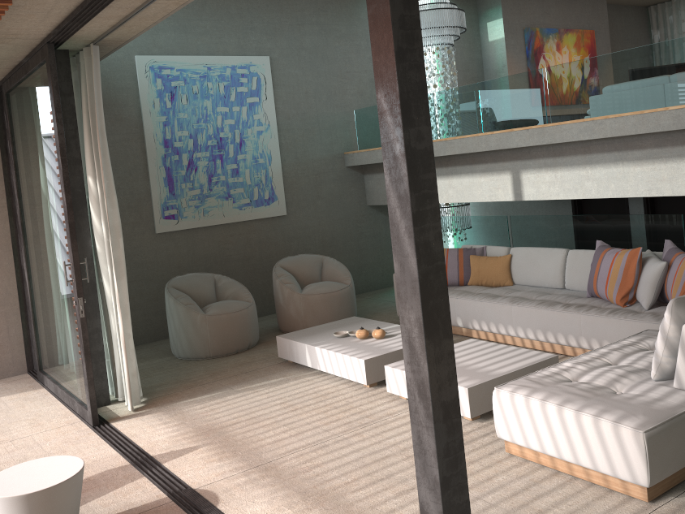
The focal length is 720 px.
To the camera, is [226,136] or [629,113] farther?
[226,136]

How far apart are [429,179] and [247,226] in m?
6.87

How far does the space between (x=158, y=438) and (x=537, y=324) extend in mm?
3161

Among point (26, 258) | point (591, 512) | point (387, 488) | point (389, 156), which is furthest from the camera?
point (26, 258)

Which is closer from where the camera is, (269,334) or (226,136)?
(269,334)

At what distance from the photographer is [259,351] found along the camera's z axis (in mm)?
7421

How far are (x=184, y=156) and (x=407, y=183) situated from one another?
663 centimetres

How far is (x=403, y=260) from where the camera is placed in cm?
235

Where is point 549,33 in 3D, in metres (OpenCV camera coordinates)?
(3.36, -3.61, 11.22)

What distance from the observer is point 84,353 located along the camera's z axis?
558 centimetres

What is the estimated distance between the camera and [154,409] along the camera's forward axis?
590cm

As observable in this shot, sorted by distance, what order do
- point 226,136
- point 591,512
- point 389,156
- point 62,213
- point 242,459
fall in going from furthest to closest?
1. point 226,136
2. point 62,213
3. point 242,459
4. point 591,512
5. point 389,156

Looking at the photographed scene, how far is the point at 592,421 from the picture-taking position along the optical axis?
3624 mm

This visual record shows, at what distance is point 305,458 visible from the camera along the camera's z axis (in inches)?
179

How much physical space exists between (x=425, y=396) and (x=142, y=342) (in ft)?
21.5

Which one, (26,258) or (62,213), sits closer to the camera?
(62,213)

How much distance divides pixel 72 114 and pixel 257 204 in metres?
3.42

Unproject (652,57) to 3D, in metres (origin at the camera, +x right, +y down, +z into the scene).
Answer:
(2.69, -1.72, 5.99)

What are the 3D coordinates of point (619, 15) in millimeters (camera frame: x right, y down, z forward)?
(5271, -4569, 13094)

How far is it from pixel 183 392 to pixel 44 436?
1.11 meters

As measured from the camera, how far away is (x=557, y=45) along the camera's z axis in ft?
37.2

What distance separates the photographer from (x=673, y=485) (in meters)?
3.59

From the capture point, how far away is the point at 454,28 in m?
9.81
